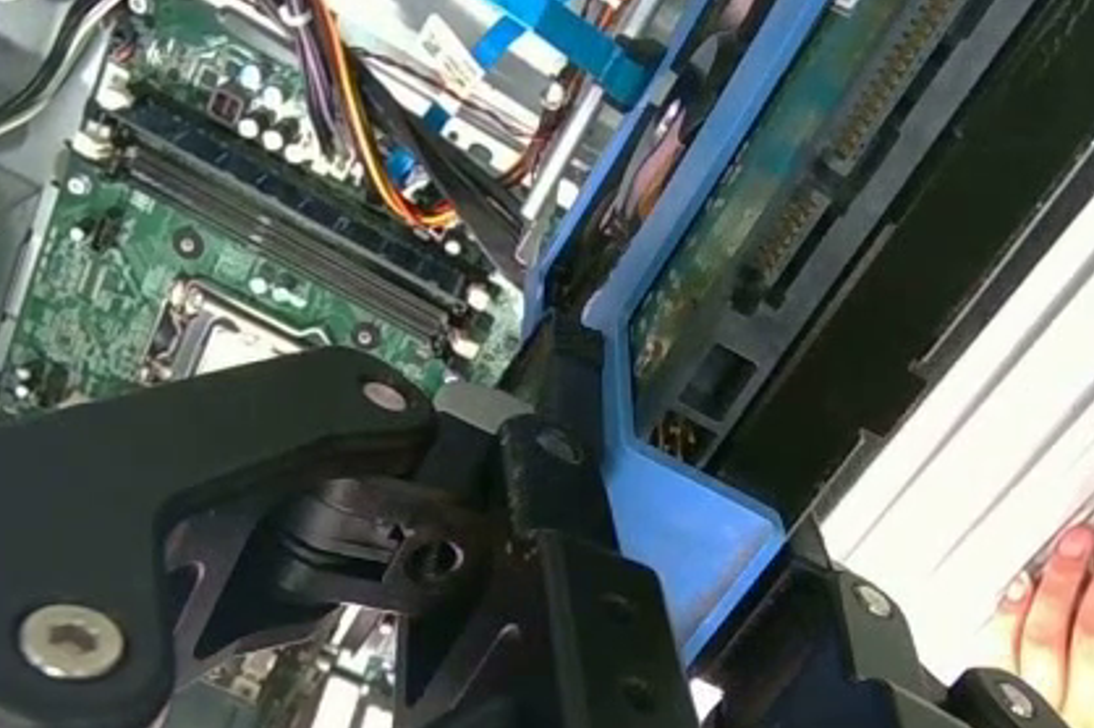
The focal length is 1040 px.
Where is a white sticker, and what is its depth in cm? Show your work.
Pixel: (438, 40)
Opposite edges: (427, 22), (472, 90)
Size in pixels = √((472 - 427)² + (90 - 22)²) = 82 px
True size ≈ 2.5 cm
Depth = focal length × true size / size in pixels = 1040 × 2.5 / 82 = 31.7 cm
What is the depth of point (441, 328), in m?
0.403
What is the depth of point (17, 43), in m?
0.370
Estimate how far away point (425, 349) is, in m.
0.414
